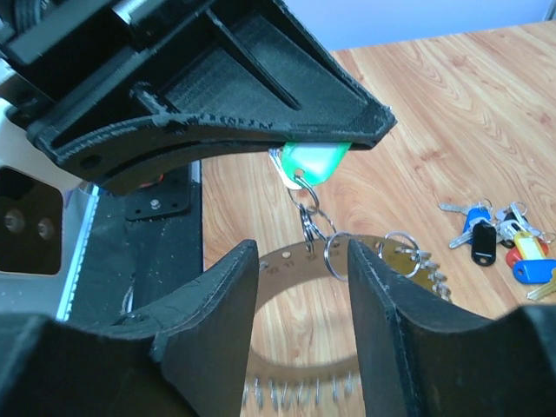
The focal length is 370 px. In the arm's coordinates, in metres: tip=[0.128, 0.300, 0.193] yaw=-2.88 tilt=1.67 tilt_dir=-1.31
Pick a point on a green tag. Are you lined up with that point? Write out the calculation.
Green tag: at (310, 160)
Where the gripper would land, going straight down: (306, 403)
Gap right in the image ≈ 0.009 m
Gap up in the image ≈ 0.021 m
Image right, in the arm's axes = (cos(yaw), sin(yaw)) = (cos(-2.88), sin(-2.88)) = (-0.966, -0.259)
Image up, in the arm's axes = (-sin(yaw), cos(yaw)) = (0.259, -0.966)
Move = gap right × image right + gap up × image up = 0.009 × (-0.966, -0.259) + 0.021 × (0.259, -0.966) = (-0.003, -0.023) m
New position = tip + move = (0.128, 0.300) + (-0.003, -0.023) = (0.125, 0.277) m
Length of the move = √((-0.003)² + (-0.023)²) = 0.023 m
Lined up (within 0.02 m)? 0.023 ≥ 0.02, so no
